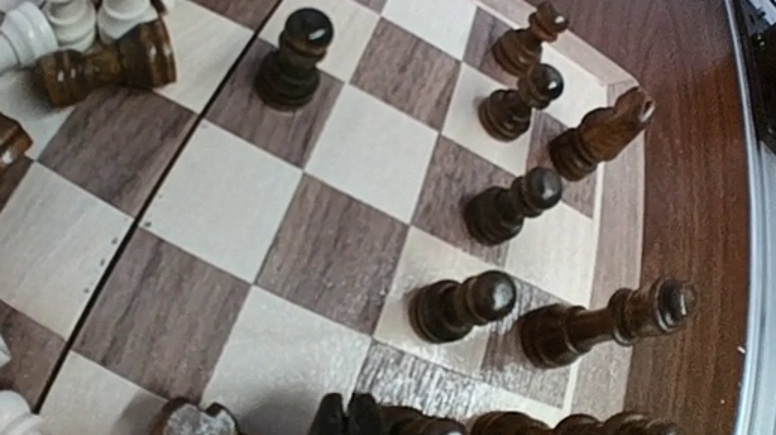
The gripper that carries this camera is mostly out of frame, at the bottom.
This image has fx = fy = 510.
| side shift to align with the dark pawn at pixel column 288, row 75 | Left 15 millimetres. |
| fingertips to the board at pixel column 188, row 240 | Left 35 millimetres, up 26 millimetres and forward 25 millimetres. |
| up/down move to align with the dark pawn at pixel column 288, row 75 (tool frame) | Up 54 millimetres. |
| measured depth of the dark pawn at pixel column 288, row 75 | 120 millimetres. |
